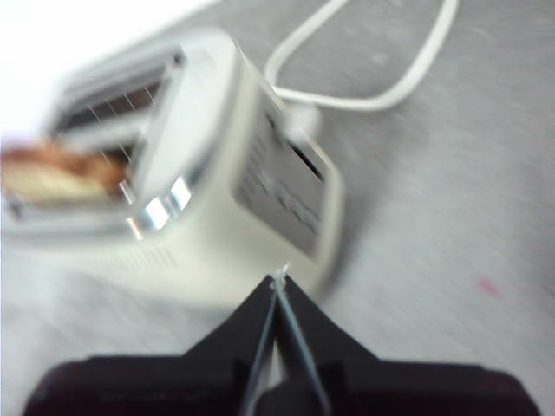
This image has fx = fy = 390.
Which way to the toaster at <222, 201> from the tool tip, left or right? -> left
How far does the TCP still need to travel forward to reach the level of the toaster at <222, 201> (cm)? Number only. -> 9.2
